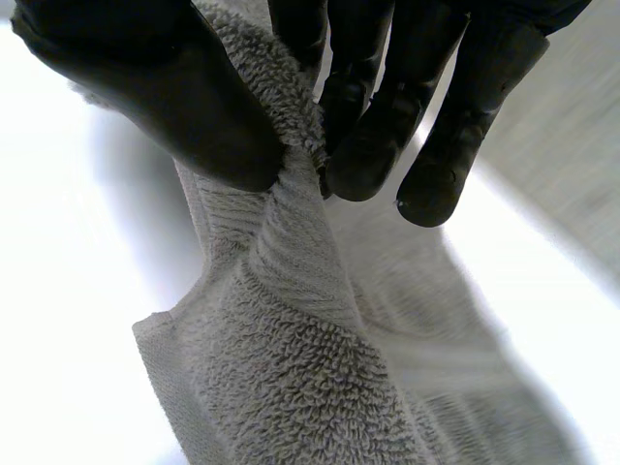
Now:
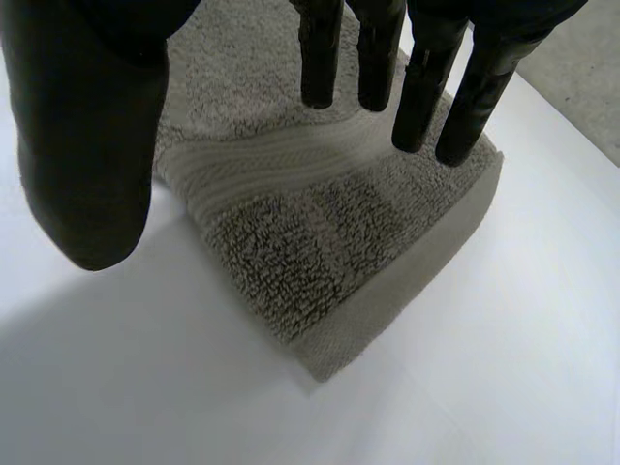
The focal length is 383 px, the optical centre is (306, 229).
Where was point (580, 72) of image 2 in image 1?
out of view
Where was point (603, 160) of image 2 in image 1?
out of view
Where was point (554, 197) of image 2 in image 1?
out of view
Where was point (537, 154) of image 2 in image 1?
out of view
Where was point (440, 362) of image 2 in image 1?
out of view
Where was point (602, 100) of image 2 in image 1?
out of view
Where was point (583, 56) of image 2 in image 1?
out of view
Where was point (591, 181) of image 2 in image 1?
out of view
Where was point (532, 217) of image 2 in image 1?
out of view
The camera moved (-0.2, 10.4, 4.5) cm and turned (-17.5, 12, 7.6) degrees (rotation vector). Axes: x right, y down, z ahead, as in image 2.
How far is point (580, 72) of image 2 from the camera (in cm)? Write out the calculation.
In image 1: out of view, so can't triangulate
Depth ~ 51.3 cm
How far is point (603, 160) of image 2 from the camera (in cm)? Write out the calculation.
In image 1: out of view, so can't triangulate
Depth ~ 51.3 cm
